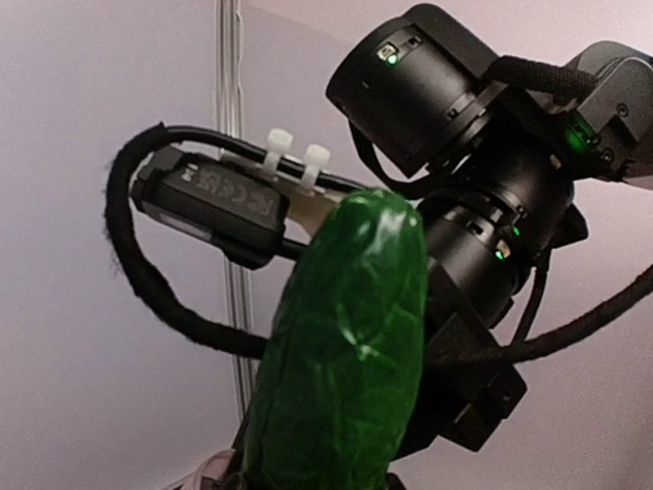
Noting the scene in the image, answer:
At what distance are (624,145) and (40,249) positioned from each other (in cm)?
63.4

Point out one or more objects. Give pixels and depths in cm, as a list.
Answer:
- cucumber (342,363): 7.3 cm

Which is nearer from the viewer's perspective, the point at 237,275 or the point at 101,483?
the point at 101,483

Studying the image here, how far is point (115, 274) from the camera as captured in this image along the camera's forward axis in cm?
59.5

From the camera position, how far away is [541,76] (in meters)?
0.161

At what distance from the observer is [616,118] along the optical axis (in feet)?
0.501

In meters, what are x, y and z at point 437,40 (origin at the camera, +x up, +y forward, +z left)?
(0.095, 0.175, -0.051)

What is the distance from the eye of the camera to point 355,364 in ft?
0.239

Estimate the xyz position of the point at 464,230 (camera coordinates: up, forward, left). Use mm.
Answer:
(6, 160, -54)

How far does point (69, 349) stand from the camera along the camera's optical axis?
1.691 ft

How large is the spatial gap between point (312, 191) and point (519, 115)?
113 mm

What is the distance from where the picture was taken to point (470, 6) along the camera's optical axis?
52.9 cm

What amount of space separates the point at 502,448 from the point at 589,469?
0.453 ft

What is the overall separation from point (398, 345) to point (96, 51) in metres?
0.709

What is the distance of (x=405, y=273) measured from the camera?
0.077 meters

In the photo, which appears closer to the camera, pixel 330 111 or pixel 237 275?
pixel 330 111

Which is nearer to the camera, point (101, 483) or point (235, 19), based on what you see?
point (101, 483)

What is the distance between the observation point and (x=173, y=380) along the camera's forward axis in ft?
2.170
